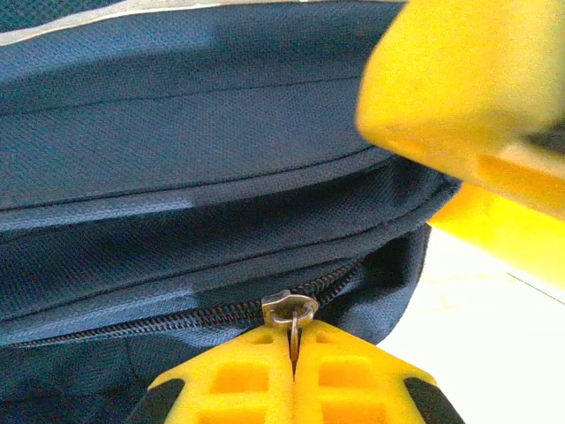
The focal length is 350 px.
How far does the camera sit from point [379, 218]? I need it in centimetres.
Somewhere near 8.6 centimetres.
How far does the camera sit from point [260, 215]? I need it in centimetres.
Around 8.3 centimetres.
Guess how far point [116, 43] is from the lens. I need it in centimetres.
That's 8.4 centimetres.
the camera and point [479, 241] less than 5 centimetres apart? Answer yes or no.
no
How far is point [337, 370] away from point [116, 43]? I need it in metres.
Roughly 0.091 metres in a straight line.
